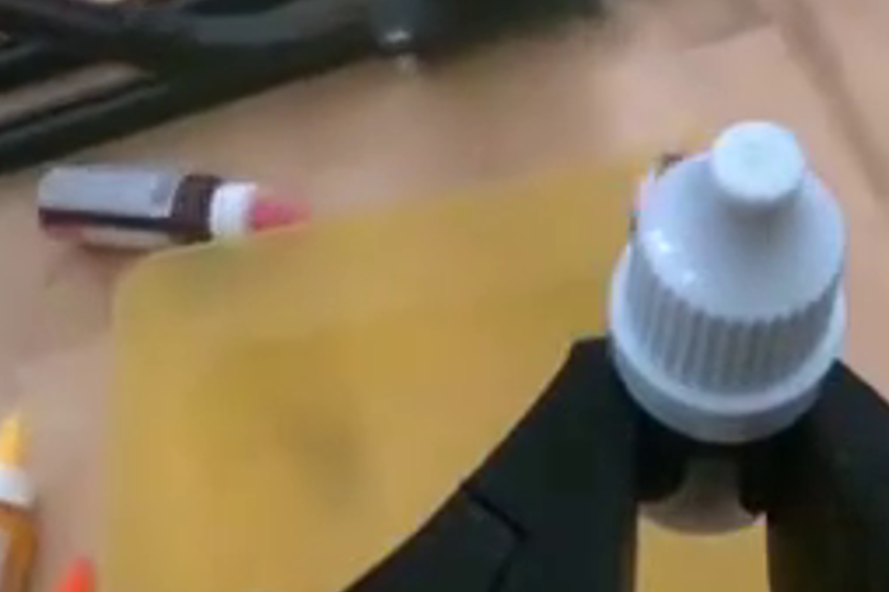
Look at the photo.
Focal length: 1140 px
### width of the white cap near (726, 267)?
Just about 0.017m.

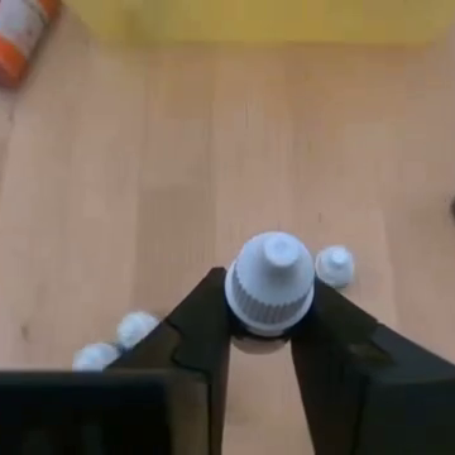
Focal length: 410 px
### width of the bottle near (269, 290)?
Just about 0.019m.

